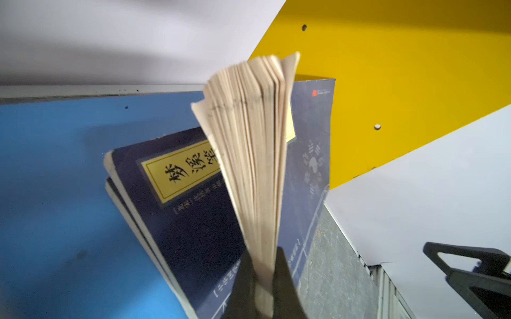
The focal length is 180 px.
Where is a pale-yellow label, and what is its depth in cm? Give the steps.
Position in the image: (178, 170)
Opposite edges: (174, 151), (192, 187)
Apparent size = √((192 - 174)² + (187 - 151)²) = 40 px
Real size ≈ 3.0 cm
Depth = focal length · real size / apparent size = 180 · 3.0 / 40 = 13.5 cm
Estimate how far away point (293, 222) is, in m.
0.15
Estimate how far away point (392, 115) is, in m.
0.17
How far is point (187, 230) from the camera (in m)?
0.13
